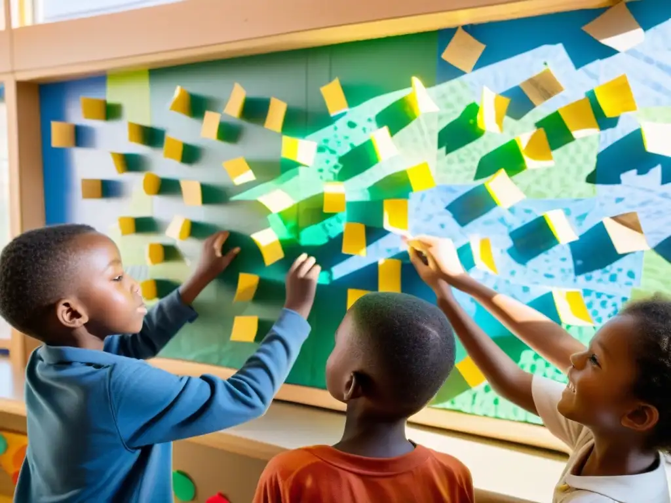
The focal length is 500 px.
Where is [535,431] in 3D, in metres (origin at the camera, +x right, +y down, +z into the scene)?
(0.37, 0.34, 0.93)

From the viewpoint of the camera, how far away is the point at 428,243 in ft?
3.18

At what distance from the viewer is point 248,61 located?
3.68 feet

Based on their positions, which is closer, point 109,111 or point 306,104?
point 306,104

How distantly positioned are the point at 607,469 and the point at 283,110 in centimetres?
86

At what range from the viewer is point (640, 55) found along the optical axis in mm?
830

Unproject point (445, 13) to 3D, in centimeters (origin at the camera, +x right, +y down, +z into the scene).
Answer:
(19, -42, 87)

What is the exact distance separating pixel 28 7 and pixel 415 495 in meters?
1.58

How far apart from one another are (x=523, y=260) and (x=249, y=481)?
698 millimetres

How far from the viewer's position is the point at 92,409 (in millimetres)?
738

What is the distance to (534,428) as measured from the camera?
0.93 metres

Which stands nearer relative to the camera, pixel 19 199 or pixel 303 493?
pixel 303 493

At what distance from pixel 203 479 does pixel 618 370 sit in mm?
857

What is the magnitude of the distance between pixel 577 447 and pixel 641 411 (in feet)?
0.54

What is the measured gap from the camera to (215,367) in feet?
4.00

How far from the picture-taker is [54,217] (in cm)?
142

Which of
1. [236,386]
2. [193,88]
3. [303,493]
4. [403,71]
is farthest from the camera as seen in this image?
[193,88]

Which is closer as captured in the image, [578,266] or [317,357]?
[578,266]

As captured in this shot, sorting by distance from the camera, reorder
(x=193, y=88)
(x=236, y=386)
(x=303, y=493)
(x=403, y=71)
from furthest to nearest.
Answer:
(x=193, y=88), (x=403, y=71), (x=236, y=386), (x=303, y=493)

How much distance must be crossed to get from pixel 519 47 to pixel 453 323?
0.52 meters

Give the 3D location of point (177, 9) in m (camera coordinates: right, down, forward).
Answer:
(-0.35, -0.54, 1.10)

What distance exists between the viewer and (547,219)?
90 cm

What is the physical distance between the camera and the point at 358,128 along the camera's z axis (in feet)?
3.38
